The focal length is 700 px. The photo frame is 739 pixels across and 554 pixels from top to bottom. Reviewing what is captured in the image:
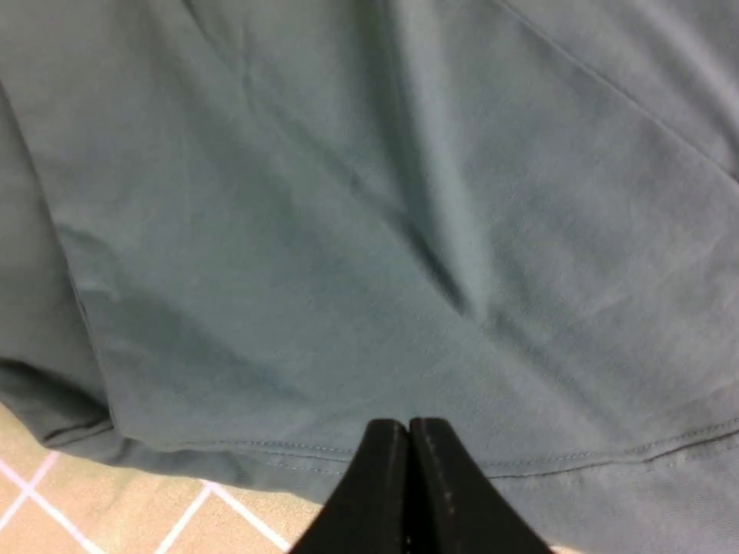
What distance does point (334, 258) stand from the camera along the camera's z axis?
213mm

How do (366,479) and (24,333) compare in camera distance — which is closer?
(366,479)

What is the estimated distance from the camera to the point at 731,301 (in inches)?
8.16

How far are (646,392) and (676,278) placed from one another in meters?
0.035

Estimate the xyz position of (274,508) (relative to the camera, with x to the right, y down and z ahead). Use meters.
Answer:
(-0.029, 0.070, 0.212)

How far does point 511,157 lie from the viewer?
0.712 feet

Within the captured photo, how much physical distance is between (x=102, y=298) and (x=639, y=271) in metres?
0.160

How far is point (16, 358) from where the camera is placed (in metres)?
0.220

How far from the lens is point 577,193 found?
0.702 feet

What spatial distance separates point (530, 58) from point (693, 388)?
113 millimetres

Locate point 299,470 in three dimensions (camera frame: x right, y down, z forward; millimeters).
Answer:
(-20, 56, 202)

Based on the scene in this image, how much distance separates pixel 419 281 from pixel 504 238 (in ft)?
0.097

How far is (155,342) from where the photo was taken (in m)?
0.203

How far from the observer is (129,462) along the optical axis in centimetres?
21.1

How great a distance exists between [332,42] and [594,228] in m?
0.102

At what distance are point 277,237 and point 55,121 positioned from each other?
85mm

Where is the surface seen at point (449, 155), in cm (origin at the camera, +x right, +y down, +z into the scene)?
(2.5, -3.8, 21.7)

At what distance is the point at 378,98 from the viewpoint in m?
0.220

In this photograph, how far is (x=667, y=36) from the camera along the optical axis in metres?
0.215

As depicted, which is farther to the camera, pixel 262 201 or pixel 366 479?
pixel 262 201
